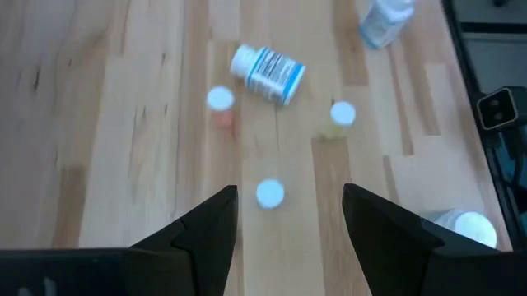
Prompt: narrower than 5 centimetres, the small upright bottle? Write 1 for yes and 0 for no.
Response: 1

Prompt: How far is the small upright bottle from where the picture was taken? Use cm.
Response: 25.1 centimetres, roughly.

